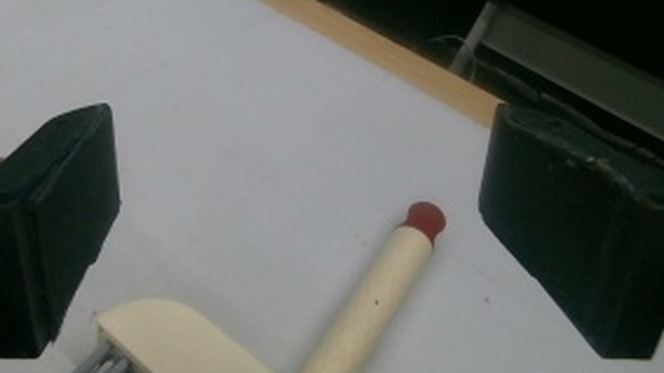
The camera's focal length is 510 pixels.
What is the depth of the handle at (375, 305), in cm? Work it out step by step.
Actual span: about 1.9 cm
Endpoints: (355, 292), (390, 315)
Span in the image = sqrt((390 - 355)^2 + (315 - 292)^2) = 42 px
Depth = focal length * actual span / span in the image = 510 * 1.9 / 42 = 23.1 cm
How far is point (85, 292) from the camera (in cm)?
22.5
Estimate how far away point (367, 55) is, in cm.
49.3
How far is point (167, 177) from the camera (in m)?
0.289
